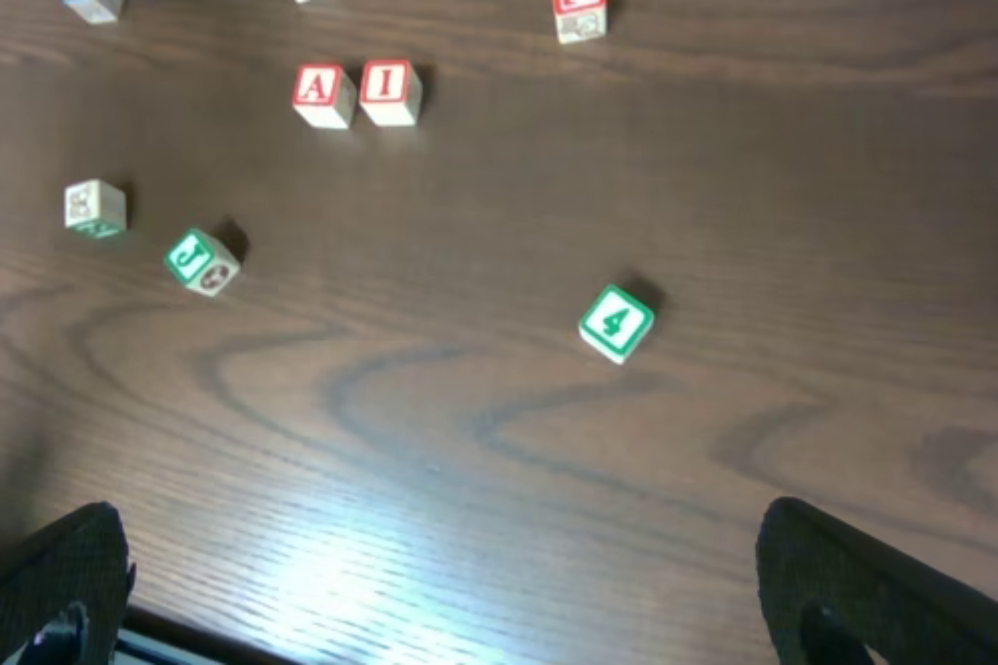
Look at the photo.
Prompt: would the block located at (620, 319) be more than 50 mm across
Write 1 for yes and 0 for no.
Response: 0

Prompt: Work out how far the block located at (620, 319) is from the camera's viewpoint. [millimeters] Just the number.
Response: 345

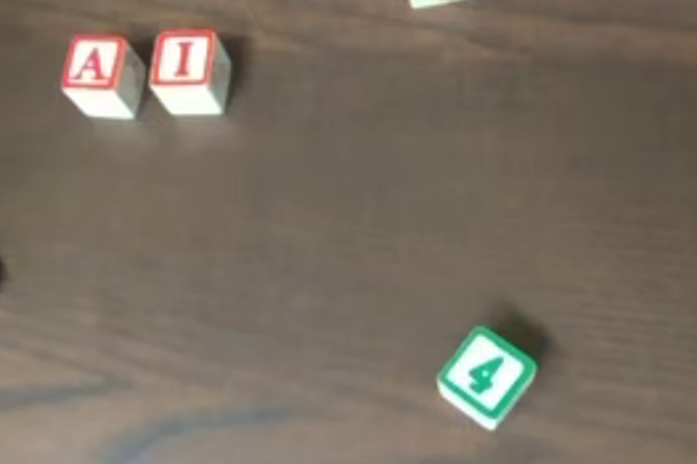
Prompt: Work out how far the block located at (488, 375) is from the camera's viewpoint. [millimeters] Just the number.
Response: 346

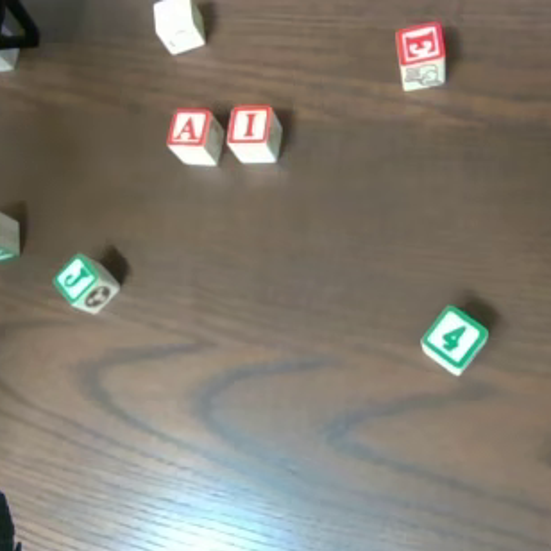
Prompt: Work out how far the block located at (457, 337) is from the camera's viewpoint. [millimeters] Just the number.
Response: 346

